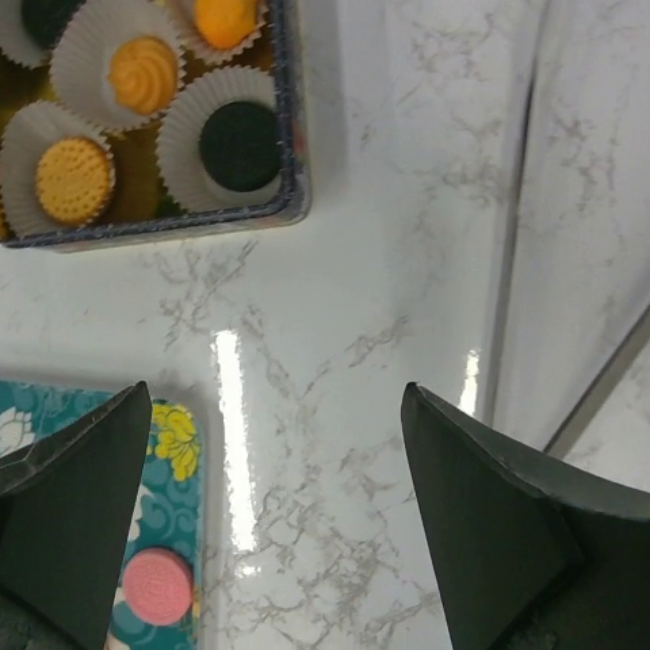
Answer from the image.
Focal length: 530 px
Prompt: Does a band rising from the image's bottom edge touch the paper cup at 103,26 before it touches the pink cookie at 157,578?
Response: no

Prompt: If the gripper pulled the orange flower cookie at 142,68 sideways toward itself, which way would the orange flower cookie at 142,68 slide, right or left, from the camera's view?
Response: right

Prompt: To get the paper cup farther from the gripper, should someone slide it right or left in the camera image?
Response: left

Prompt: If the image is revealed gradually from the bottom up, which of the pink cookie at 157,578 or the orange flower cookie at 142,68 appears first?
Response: the pink cookie

